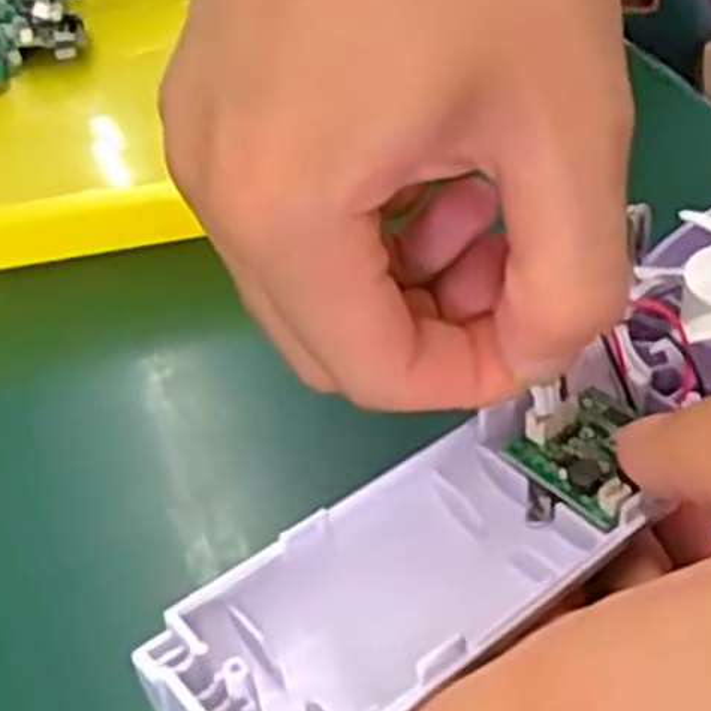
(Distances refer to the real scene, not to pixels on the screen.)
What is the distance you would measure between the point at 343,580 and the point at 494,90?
0.310ft

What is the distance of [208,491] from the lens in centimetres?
27.4

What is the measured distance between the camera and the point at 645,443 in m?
0.209

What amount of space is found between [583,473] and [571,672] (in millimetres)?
62

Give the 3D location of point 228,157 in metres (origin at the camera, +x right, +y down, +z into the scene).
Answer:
(-0.021, -0.033, 0.187)

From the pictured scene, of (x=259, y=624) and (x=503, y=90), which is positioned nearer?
(x=503, y=90)

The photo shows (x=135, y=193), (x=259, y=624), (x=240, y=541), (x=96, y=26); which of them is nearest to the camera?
(x=259, y=624)

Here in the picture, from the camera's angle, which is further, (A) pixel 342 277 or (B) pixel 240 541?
(B) pixel 240 541

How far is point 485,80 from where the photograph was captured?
180 mm

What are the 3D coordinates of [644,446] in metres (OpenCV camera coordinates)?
(0.054, 0.017, 0.209)

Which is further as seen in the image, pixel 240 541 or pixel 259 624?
pixel 240 541

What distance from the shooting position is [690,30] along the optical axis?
0.452 meters

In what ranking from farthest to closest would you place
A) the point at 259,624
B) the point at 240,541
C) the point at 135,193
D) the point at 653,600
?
the point at 135,193 → the point at 240,541 → the point at 259,624 → the point at 653,600

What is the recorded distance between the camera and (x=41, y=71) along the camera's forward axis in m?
0.478

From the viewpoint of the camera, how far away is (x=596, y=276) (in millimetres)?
192

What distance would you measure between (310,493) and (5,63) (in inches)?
11.64

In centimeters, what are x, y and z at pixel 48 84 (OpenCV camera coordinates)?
(-12.7, -11.2, 47.2)

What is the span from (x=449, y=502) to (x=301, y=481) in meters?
0.049

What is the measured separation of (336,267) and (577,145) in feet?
0.147

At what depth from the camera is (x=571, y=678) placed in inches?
6.26

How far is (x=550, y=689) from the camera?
0.160m

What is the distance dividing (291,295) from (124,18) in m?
0.363

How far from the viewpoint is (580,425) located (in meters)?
0.233
